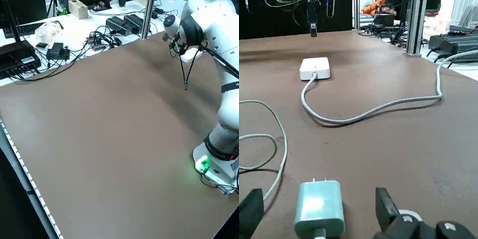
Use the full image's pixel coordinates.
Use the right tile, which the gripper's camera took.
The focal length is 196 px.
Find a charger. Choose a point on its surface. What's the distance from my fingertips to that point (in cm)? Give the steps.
Where the fingertips would meet: at (320, 189), depth ≈ 15.6 cm
Charger: at (320, 209), depth ≈ 16.5 cm
Forward = object depth − fingertip depth = 16.5 − 15.6 = 0.9 cm
Right of the fingertips ≈ -0.1 cm
Down from the fingertips ≈ 2.0 cm
Distance = √(forward² + right² + down²) = √(0.9² + (-0.1)² + 2.0²) = 2.2 cm
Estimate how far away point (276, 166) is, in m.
0.255
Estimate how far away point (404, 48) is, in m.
0.912
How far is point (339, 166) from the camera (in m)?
0.247
